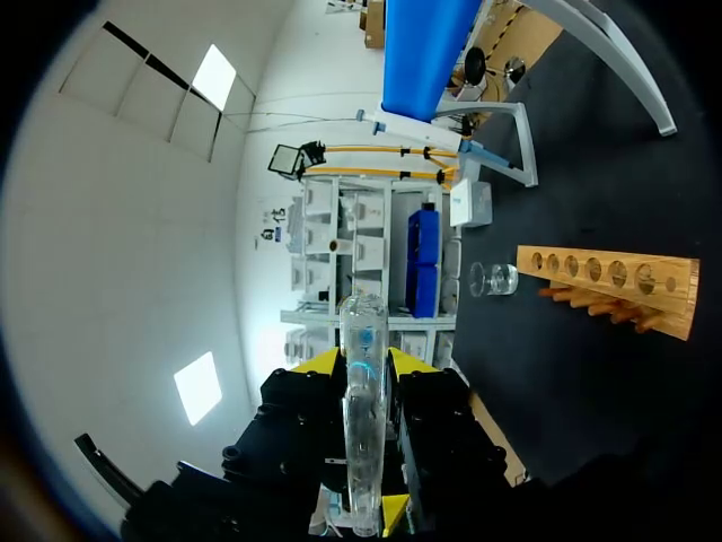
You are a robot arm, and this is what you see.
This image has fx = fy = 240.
Estimate the distance between the camera and the point at [491, 147]. No need to be exact. Don't use digits. forty-six centimetres
Depth estimate for the point at [328, 270], please. No need to be exact. Don't use digits. one hundred ninety-seven centimetres
Is the point at [491, 87] more in the foreground than the point at [512, 367]? (Y/N) N
Which has the lower depth value, the point at [485, 355] or the point at [245, 403]? the point at [485, 355]
Distance of the point at [485, 355] relative to the point at [512, 367]? No need to be exact. Don't use digits. thirteen centimetres
What is the distance between the camera and the point at [402, 234]? No need to be exact. Don't use digits. two hundred thirty-eight centimetres
Please compute the straight-line distance between the point at [491, 147] and the point at [402, 234]. No need to be exact. Don't use digits. one hundred ninety-two centimetres
